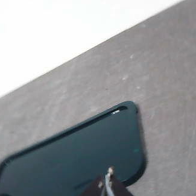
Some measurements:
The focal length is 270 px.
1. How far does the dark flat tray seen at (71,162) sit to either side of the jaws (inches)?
Probably 1.8 inches to the left.
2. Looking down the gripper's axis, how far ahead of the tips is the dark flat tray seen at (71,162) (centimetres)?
Close to 22.2 centimetres.
